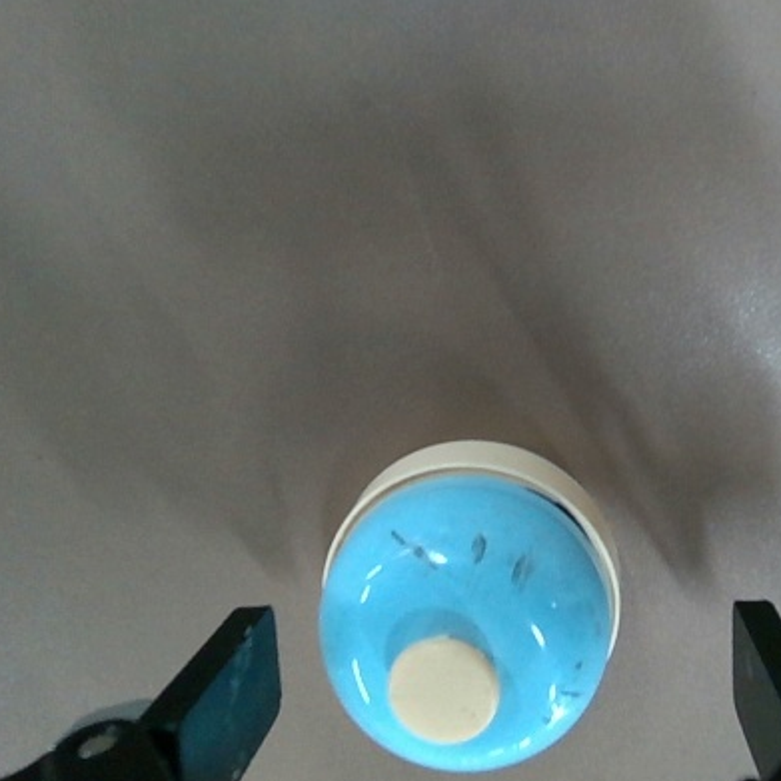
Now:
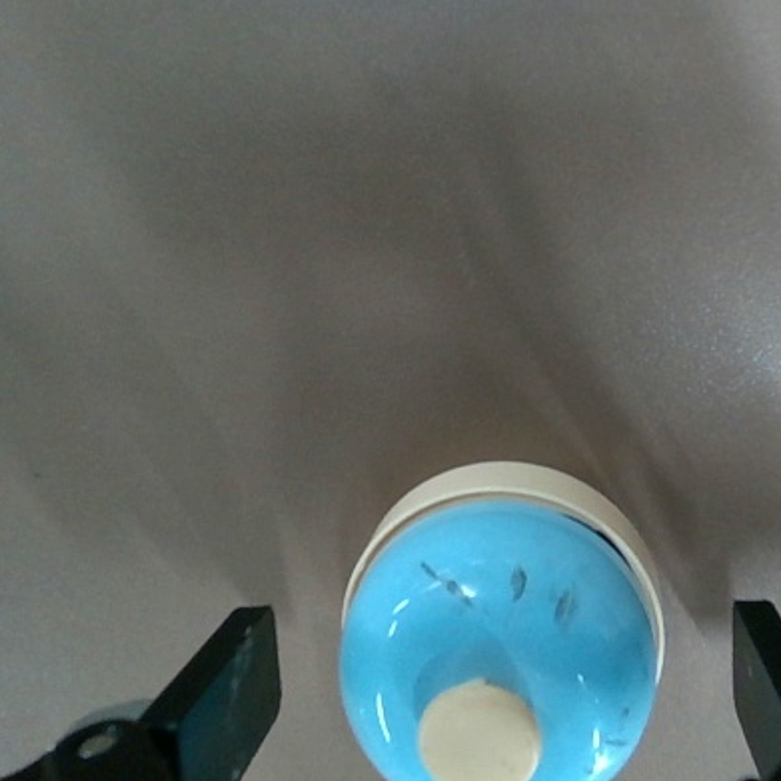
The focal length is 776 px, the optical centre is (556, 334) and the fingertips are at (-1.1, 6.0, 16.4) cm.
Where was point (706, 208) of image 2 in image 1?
[680, 199]
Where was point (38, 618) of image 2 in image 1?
[47, 588]
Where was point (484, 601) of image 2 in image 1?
[448, 565]
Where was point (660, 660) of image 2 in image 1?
[616, 619]
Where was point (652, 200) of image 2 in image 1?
[630, 192]
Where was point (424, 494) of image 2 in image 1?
[400, 469]
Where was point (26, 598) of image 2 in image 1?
[34, 570]
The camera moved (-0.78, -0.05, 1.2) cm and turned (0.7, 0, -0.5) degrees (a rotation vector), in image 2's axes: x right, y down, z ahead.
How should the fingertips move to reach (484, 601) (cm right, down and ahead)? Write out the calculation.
In image 1: (448, 565)
Lens distortion: small
Corrected for the turn = (448, 565) rotated by (-0.7, 0, 0.5) degrees = (446, 574)
Shift in x = 446 - 484 = -38 px
Pixels from centre = 446 - 556 = -110 px
Depth = (focal length · move right - pixels from centre · move ahead) / shift = (776 · (-0.78) - (-110) · 1.2) / (-38) = (-605.28 - (-132)) / (-38) = -473.28 / (-38) = 12.5 cm
Right of the camera = (x - centre x) · depth / focal length = (484 - 556) · 12.5 / 776 = -1.2 cm
Down from the camera = (y - centre y) · depth / focal length = (601 - 334) · 12.5 / 776 = 4.3 cm
From the fingertips = (right, down, depth) - fingertips = (-1.2, 4.3, 12.5) - (-1.1, 6.0, 16.4) = (-0.1, -1.7, -3.9) cm
If I closed now, would that point be between the fingertips? no
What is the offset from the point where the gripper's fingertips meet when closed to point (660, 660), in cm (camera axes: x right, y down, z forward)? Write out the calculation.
In image 1: (616, 619)
Lens distortion: small
Corrected for the turn = (616, 619) rotated by (-0.7, 0, 0.5) degrees = (614, 630)
Shift in x = 614 - 660 = -46 px
Pixels from centre = 614 - 556 = 58 px
Depth = (focal length · move right - pixels from centre · move ahead) / shift = (776 · (-0.78) - 58 · 1.2) / (-46) = (-605.28 - 69.6) / (-46) = -674.88 / (-46) = 14.7 cm
Right of the camera = (x - centre x) · depth / focal length = (660 - 556) · 14.7 / 776 = 2.0 cm
Down from the camera = (y - centre y) · depth / focal length = (660 - 334) · 14.7 / 776 = 6.2 cm
From the fingertips = (right, down, depth) - fingertips = (2.0, 6.2, 14.7) - (-1.1, 6.0, 16.4) = (3.1, 0.2, -1.7) cm
If I closed now, would that point be between the fingertips? maybe
